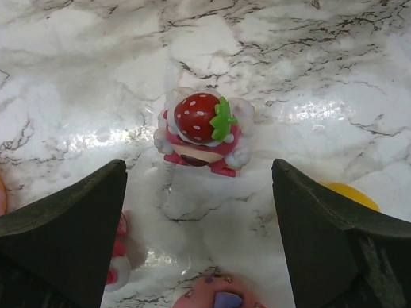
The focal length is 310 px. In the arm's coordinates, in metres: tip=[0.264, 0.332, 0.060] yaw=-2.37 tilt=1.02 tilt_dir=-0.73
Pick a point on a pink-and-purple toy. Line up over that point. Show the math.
Pink-and-purple toy: at (221, 302)
Where the gripper would land: (201, 169)
Offset right in the image ≈ 0.007 m
Offset up in the image ≈ -0.070 m
Image right, in the arm's axes = (cos(yaw), sin(yaw)) = (cos(-2.37), sin(-2.37)) = (-0.717, -0.697)
Image up, in the arm's axes = (-sin(yaw), cos(yaw)) = (0.697, -0.717)
Move = offset right × image right + offset up × image up = 0.007 × (-0.717, -0.697) + (-0.070) × (0.697, -0.717) = (-0.054, 0.045) m
Goal = tip + move = (0.264, 0.332) + (-0.054, 0.045) = (0.210, 0.377) m
Distance to move = √((-0.054)² + 0.045²) = 0.070 m
Already lined up (within 0.02 m)? 0.070 ≥ 0.02, so no
